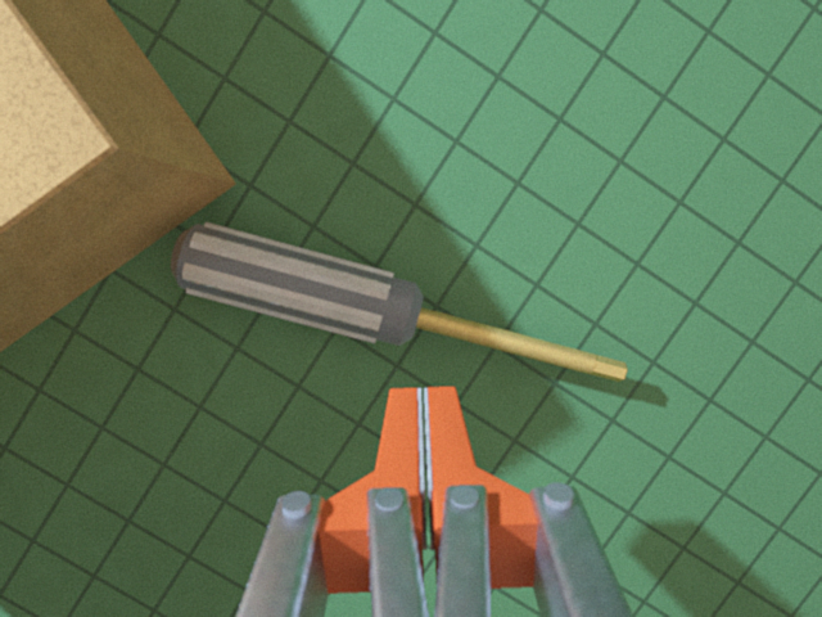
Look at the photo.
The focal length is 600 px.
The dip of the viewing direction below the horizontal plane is 83°.
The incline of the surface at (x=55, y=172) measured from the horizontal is 0°.
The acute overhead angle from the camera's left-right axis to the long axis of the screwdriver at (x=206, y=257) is 15°.
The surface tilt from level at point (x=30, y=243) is 90°.
